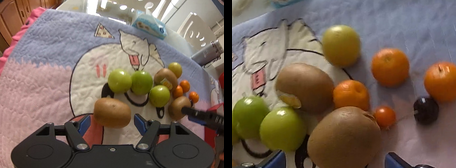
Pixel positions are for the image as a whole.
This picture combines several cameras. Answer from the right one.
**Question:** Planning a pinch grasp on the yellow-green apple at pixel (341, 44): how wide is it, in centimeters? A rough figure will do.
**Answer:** 4 centimeters.

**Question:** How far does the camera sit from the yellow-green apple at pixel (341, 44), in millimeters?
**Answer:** 219 millimeters.

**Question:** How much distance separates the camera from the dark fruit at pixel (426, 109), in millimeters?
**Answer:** 180 millimeters.

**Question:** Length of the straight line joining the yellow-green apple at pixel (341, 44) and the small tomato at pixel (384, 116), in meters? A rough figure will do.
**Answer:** 0.09 meters.

